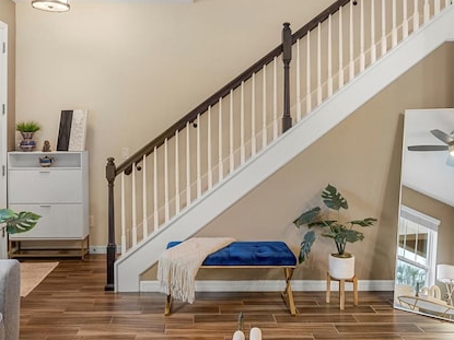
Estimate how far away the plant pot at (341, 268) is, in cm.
357.8
